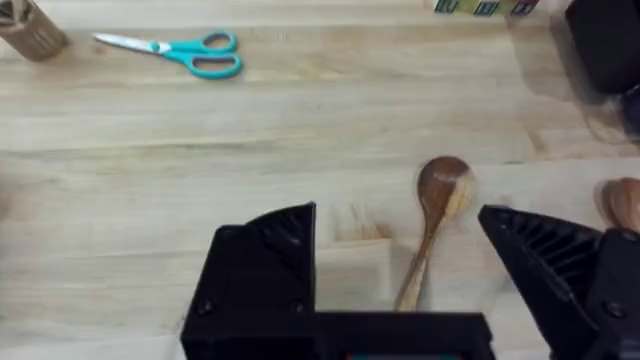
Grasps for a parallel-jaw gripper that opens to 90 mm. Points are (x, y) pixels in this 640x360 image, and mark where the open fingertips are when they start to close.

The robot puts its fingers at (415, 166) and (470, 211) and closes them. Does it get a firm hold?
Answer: Yes

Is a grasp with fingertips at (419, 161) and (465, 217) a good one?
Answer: Yes

